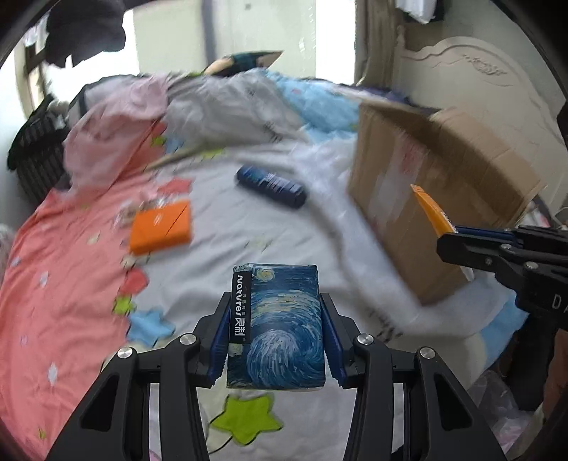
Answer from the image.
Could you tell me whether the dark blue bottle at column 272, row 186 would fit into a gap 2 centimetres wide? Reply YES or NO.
NO.

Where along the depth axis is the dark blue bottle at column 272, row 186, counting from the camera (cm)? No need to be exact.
Roughly 34 centimetres.

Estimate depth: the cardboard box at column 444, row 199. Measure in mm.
Roughly 157 millimetres.

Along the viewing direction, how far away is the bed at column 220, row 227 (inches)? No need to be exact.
Roughly 12 inches.

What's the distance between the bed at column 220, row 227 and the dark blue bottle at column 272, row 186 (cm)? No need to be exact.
Roughly 10 centimetres.

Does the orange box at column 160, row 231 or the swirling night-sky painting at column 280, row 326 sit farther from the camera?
The orange box.

